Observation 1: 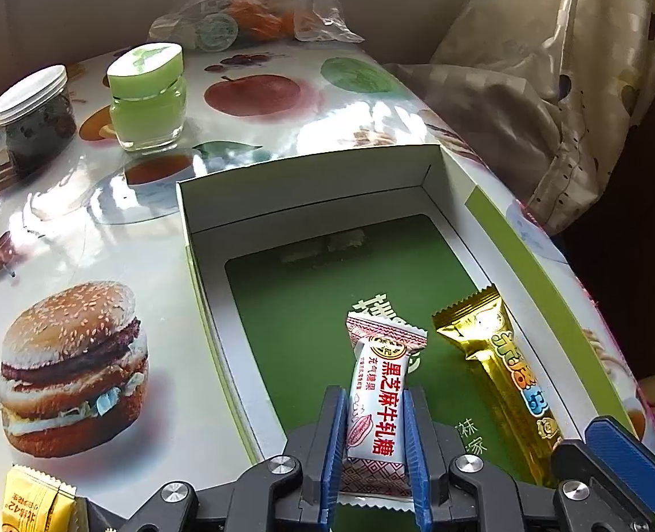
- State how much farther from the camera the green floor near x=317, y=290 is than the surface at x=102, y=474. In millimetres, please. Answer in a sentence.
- It's 61 mm farther away.
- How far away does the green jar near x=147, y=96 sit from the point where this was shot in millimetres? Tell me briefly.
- Close to 184 mm.
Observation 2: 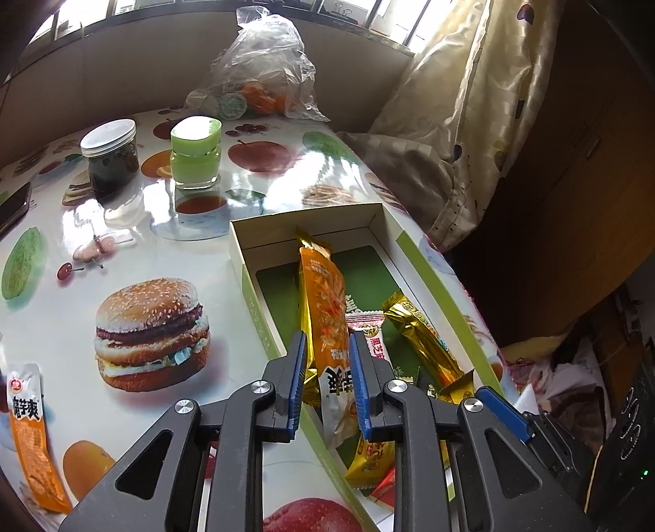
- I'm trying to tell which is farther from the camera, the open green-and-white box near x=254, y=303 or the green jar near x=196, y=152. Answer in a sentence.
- The green jar sits farther back.
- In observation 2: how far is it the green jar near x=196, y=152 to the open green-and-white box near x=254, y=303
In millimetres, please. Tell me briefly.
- approx 157 mm
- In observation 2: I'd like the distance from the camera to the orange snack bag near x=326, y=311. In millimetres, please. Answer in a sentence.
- That's 146 mm.
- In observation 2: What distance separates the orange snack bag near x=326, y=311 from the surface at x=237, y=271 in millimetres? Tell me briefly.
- approx 77 mm
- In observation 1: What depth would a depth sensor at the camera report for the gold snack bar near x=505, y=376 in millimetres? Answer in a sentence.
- The gold snack bar near x=505, y=376 sits about 128 mm away.
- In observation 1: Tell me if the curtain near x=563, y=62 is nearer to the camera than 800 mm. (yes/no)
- yes
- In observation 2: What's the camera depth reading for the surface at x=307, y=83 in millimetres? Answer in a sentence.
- It's 298 mm away.
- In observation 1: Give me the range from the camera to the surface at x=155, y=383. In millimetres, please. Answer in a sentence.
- I'd estimate 130 mm.
